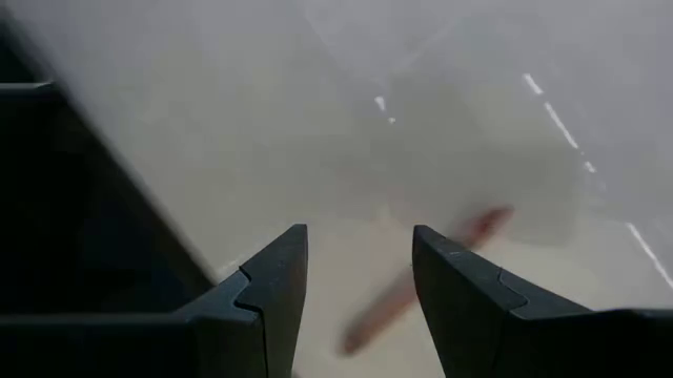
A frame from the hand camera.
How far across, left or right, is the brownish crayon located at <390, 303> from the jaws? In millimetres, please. Right: 13 mm.
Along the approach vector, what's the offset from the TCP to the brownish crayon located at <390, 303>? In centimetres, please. 2 cm.
